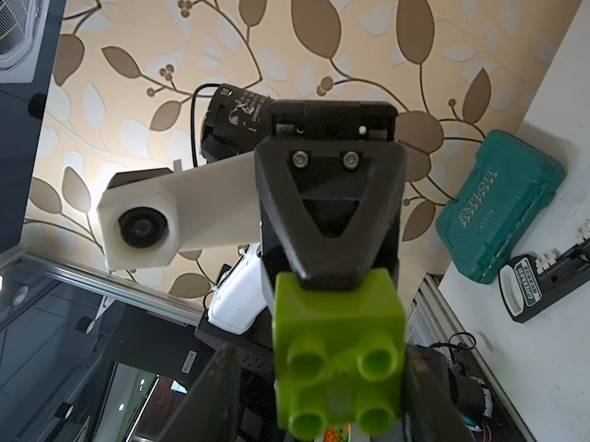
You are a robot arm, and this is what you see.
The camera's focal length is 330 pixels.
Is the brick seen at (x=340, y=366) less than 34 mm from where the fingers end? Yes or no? yes
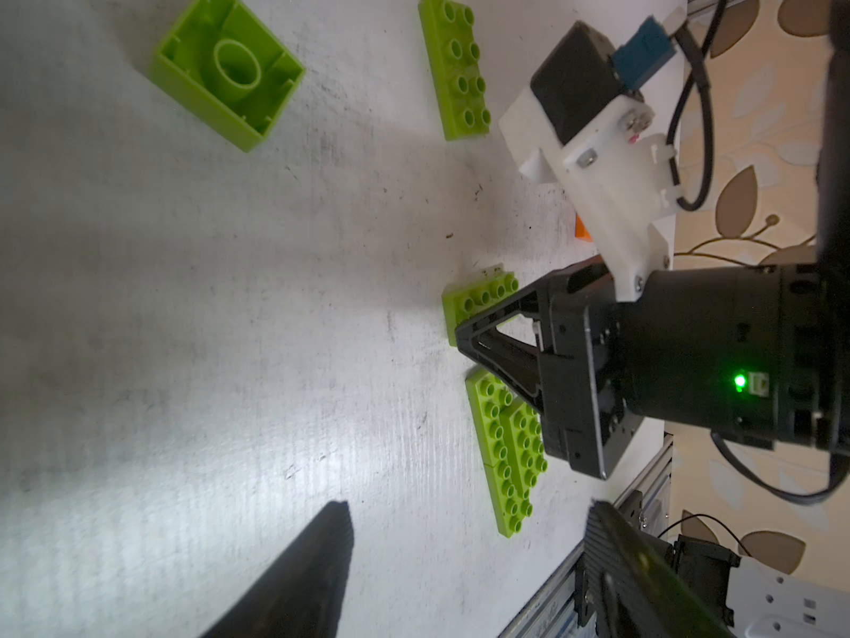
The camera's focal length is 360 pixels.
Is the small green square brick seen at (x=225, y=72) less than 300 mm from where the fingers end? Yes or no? yes
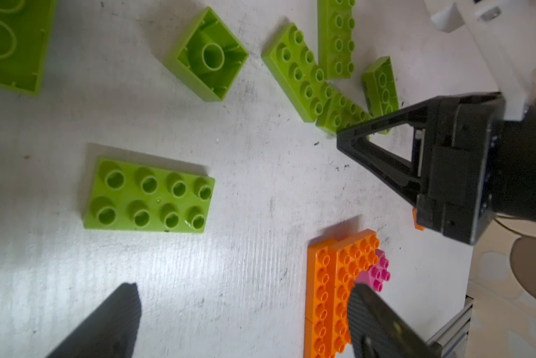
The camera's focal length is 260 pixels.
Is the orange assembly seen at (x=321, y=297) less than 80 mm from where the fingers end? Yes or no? no
